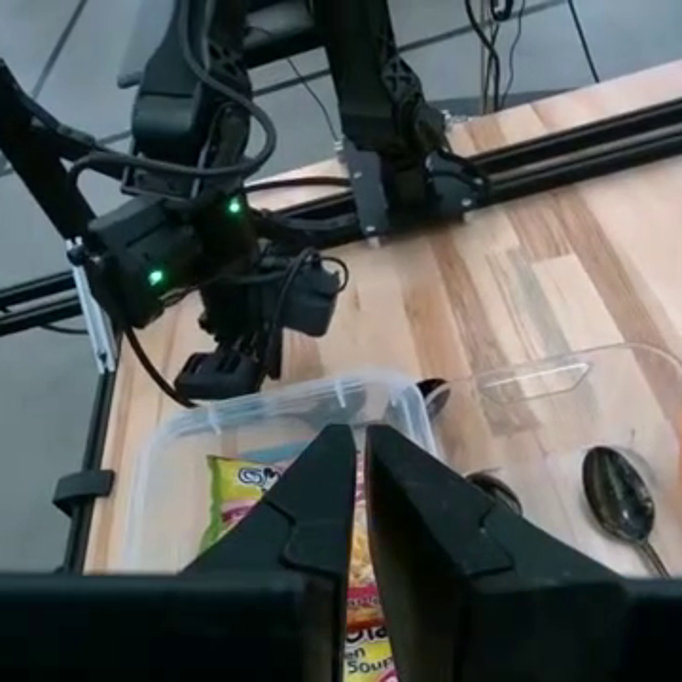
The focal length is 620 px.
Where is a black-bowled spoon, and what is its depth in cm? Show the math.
Position in the image: (614, 485)
Endpoints: (597, 448), (648, 562)
Apparent span = √((648 − 597)² + (562 − 448)²) = 125 px
Physical span ≈ 8.2 cm
Distance = focal length × physical span ÷ apparent span = 620 × 8.2 ÷ 125 = 40.7 cm
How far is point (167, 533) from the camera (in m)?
0.40
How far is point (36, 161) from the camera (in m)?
0.61
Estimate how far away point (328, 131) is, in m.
2.51
